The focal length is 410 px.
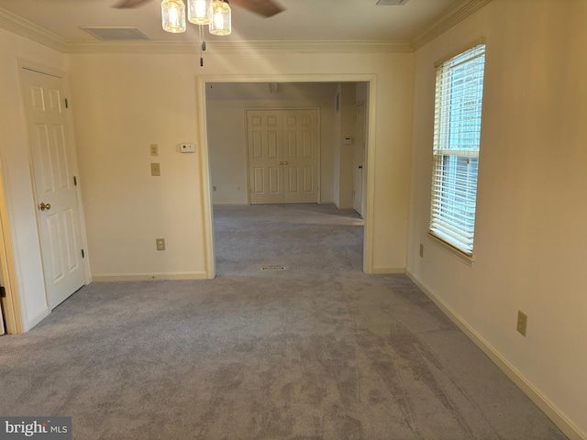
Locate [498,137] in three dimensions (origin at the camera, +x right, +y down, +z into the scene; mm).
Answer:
(1254, -508, 2490)

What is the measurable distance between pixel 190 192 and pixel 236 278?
1.01 metres

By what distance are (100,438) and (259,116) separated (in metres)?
7.45

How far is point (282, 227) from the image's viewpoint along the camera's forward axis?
662 centimetres

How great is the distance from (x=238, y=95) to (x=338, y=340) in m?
6.72

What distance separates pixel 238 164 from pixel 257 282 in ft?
16.8

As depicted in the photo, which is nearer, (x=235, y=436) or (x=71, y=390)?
(x=235, y=436)

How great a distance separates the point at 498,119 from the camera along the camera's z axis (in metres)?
2.49

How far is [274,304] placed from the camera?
356 cm

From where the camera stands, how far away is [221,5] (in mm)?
1898

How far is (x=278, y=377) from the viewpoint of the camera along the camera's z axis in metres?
2.46

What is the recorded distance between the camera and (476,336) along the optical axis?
9.21 ft

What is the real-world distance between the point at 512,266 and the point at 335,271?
222cm

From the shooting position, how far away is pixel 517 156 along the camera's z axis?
7.55 feet

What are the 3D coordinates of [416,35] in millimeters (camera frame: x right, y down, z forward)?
(1126, -1686, 3715)

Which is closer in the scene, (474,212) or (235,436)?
(235,436)

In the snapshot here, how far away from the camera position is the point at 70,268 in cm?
386

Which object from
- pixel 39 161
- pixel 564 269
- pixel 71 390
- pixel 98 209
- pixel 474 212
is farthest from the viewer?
pixel 98 209

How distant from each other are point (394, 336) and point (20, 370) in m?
2.48

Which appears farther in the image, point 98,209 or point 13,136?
point 98,209

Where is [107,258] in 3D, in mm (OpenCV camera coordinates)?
(-1932, 405, 4234)

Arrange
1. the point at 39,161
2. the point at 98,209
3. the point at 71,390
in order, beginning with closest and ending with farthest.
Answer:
the point at 71,390 < the point at 39,161 < the point at 98,209

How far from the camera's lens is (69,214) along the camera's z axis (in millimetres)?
3854
